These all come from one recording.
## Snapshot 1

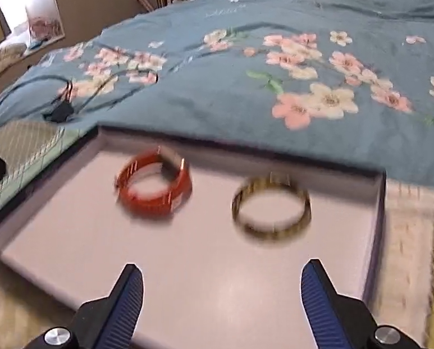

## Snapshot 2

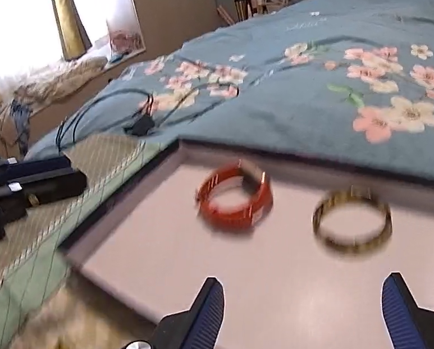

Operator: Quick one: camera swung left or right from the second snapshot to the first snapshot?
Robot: right
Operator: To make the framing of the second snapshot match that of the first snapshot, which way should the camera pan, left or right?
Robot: right
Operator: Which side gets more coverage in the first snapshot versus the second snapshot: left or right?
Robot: right
